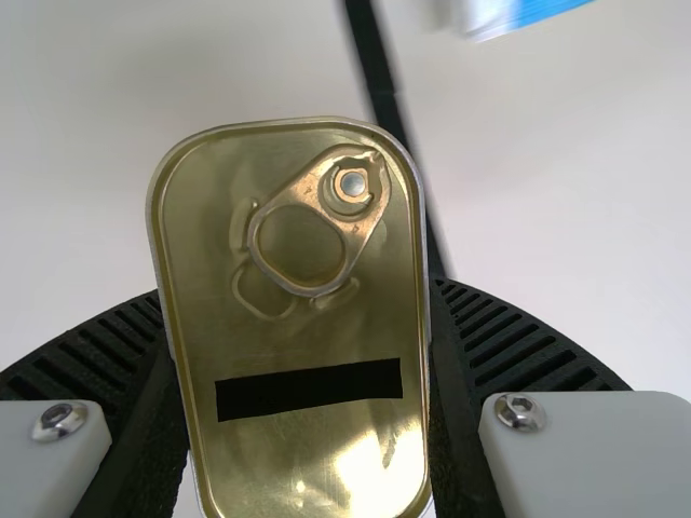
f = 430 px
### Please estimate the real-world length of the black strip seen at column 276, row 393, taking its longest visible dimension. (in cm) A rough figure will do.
4

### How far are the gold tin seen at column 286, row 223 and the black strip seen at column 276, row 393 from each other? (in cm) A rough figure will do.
3

